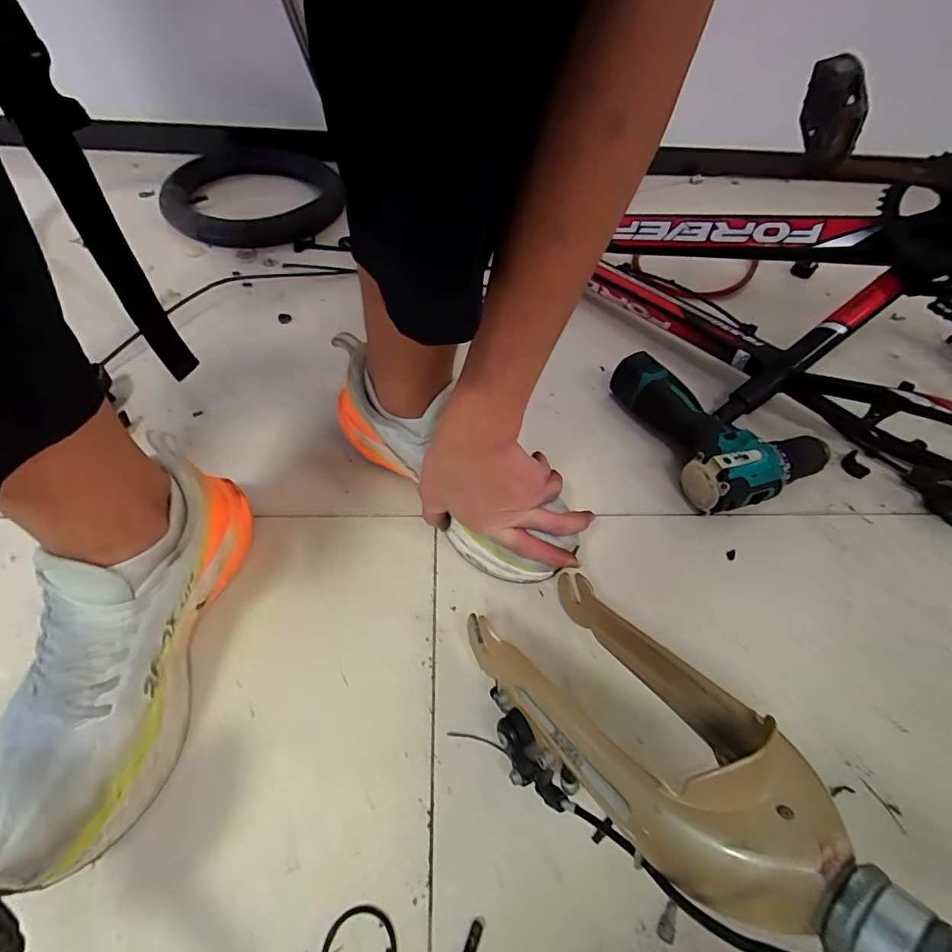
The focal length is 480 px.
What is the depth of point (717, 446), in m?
0.48
